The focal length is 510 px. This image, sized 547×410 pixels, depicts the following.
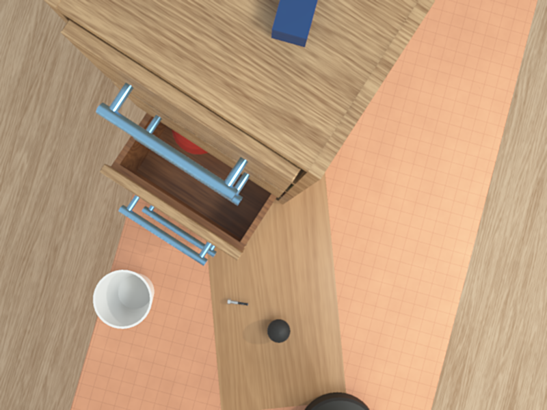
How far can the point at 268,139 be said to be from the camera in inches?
14.31

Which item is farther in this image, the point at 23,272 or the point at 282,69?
the point at 23,272

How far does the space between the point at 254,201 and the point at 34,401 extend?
4.749 feet

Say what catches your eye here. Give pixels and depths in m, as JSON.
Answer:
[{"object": "cup", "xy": [123, 298], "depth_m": 0.873}, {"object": "ball", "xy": [278, 331], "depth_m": 0.844}]

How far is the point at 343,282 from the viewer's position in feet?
2.920

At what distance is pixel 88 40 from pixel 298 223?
0.568 m

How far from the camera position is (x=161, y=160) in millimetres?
744

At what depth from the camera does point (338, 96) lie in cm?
36.6

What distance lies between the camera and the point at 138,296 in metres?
0.873

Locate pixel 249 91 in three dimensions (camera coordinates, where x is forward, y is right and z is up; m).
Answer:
(0.364, -0.017, 0.082)

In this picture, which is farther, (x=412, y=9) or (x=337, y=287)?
(x=337, y=287)

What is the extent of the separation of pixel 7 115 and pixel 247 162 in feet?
5.403

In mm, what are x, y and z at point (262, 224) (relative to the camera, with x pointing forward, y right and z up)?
(888, -20, -34)

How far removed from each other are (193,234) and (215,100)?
0.545 metres

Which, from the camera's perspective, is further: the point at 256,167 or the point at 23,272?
the point at 23,272

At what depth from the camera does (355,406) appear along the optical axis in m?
0.848

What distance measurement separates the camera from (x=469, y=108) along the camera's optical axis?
908mm

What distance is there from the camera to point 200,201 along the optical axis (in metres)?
0.744
